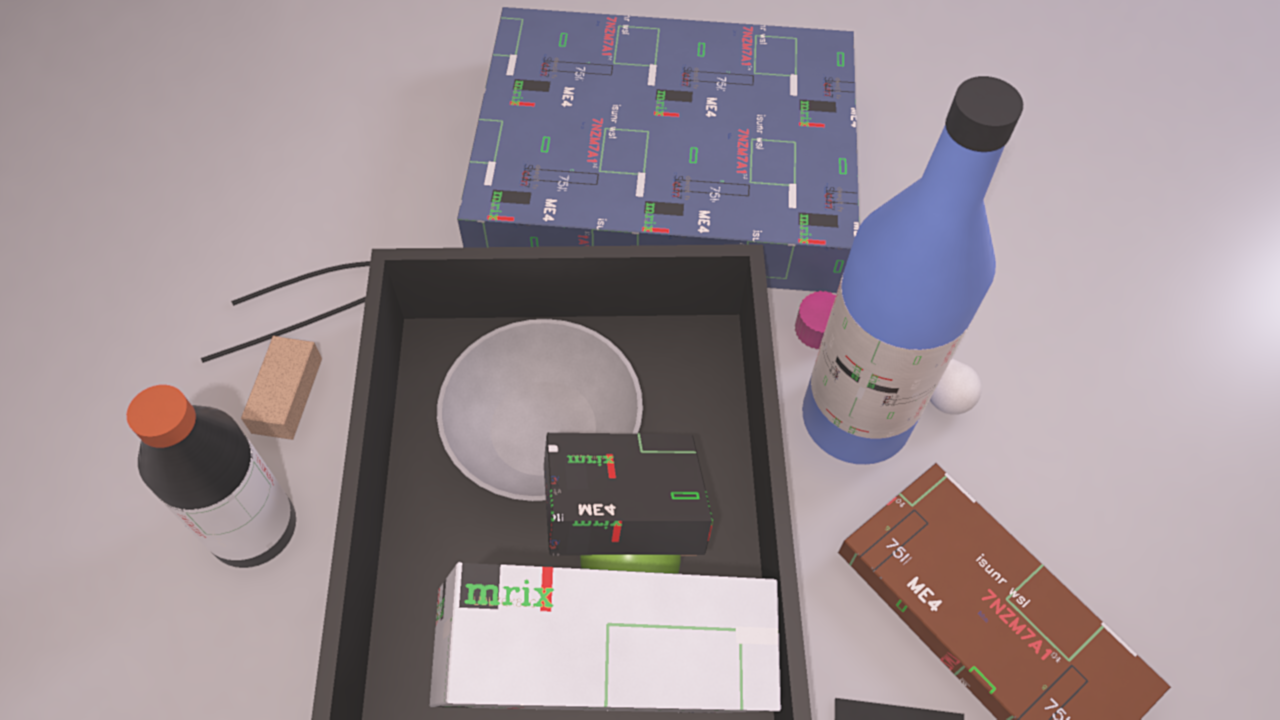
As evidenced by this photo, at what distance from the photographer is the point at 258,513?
24.36 inches

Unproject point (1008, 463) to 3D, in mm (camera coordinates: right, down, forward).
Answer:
(248, 70, 706)

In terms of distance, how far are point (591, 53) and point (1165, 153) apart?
0.47 metres

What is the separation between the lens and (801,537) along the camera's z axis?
678 millimetres

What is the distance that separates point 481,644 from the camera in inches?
19.01

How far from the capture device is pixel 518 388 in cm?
72.2

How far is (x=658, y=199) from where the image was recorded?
744mm

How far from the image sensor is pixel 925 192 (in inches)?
20.08

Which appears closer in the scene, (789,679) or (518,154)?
(789,679)

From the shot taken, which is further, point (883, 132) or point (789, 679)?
point (883, 132)

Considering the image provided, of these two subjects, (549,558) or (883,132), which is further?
(883,132)

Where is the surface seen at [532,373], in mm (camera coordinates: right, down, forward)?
(-74, 9, 724)

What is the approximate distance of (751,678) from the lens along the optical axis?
0.51 metres

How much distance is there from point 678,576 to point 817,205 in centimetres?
33.0

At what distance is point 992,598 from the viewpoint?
2.084 feet

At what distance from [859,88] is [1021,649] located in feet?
1.56

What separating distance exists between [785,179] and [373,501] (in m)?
0.36
